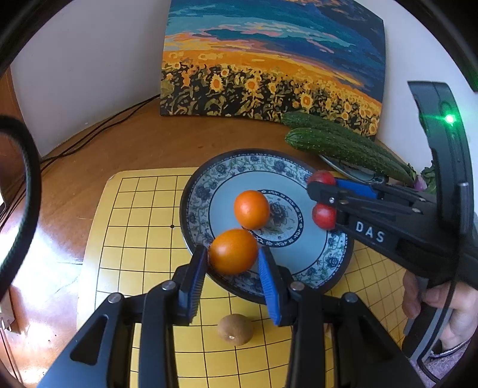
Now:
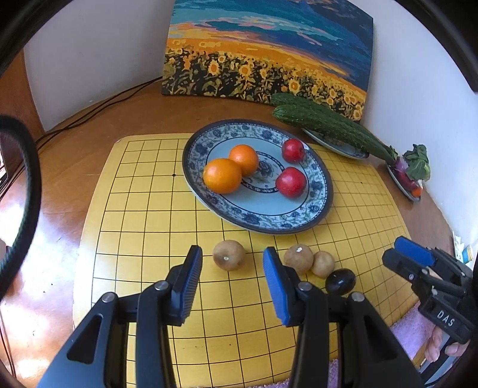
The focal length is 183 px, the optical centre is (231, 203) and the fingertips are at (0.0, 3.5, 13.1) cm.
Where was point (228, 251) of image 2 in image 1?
[234, 331]
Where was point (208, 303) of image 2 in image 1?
[213, 372]
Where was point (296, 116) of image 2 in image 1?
[312, 142]
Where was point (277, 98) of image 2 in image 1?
[289, 118]
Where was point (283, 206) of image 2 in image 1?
[298, 263]
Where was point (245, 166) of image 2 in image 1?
[254, 220]
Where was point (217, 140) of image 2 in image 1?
[222, 178]
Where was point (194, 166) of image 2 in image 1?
[194, 219]
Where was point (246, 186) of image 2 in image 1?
[256, 241]
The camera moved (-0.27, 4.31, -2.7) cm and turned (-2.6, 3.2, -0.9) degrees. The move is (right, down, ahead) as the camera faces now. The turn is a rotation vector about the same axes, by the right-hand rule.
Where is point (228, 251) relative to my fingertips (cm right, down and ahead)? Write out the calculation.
Same point in image 1: (234, 331)
Lens distortion: too large to triangulate
Depth ~ 12.7 cm
Right of the camera ~ -0.2 cm
Down from the camera ~ 3.5 cm
Offset = (right, down, depth) - fingertips = (-0.2, 3.5, 12.7) - (0.0, 3.5, 13.1) = (-0.2, 0.0, -0.4) cm
Between the fingers? yes
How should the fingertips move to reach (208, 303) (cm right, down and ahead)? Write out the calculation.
Same point in image 1: (213, 372)
Lens distortion: too large to triangulate
Depth ~ 12.2 cm
Right of the camera ~ -1.7 cm
Down from the camera ~ 7.6 cm
Offset = (right, down, depth) - fingertips = (-1.7, 7.6, 12.2) - (0.0, 3.5, 13.1) = (-1.7, 4.1, -0.9) cm
Between the fingers? no
